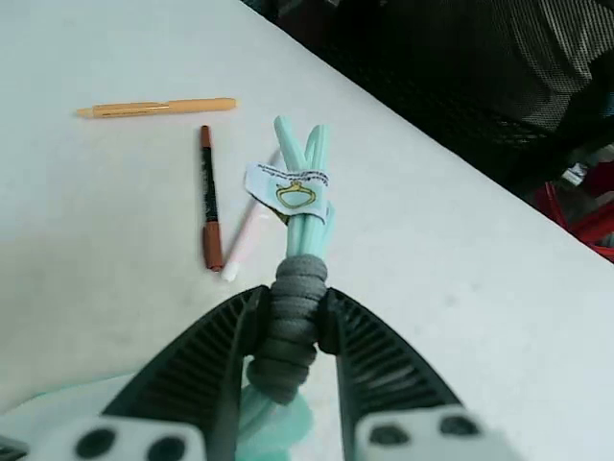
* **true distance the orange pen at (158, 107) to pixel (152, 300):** 17.7 cm
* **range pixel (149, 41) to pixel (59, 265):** 23.9 cm
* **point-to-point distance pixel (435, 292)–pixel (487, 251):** 7.4 cm
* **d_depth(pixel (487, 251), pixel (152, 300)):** 8.8 cm
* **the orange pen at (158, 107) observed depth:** 39.0 cm
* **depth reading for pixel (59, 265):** 32.0 cm
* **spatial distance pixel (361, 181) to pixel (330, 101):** 9.8 cm
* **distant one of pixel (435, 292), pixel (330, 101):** Pixel (330, 101)
